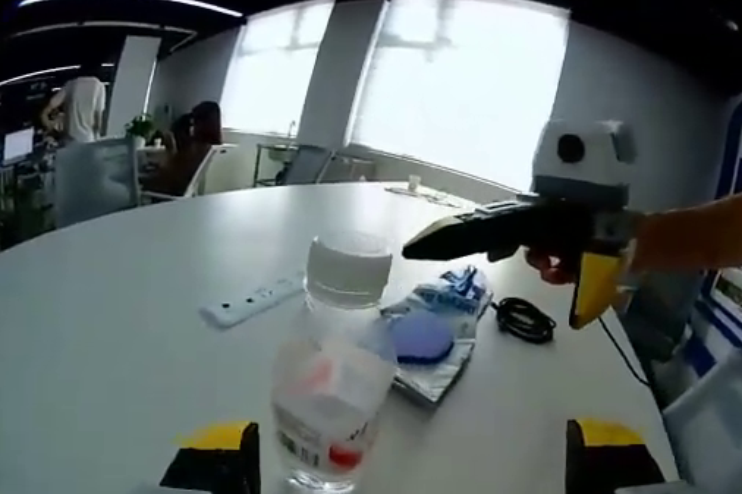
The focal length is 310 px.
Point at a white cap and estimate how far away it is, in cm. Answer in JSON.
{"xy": [348, 261], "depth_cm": 10.5}
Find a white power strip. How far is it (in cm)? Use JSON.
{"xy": [230, 312], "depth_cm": 32.4}
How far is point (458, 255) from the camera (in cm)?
21.0
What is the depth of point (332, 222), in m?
0.759
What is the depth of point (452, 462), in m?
0.229
